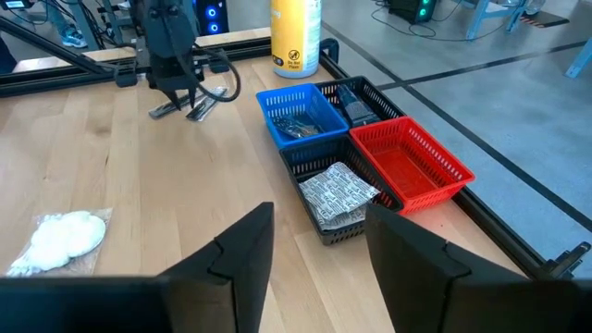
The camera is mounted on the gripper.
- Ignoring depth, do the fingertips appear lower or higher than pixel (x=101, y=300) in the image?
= higher
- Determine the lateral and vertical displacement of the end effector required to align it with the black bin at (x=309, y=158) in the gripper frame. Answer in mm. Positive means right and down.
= 13, 95
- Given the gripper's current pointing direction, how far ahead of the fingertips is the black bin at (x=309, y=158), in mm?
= 339
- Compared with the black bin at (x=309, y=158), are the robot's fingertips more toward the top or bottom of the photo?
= bottom
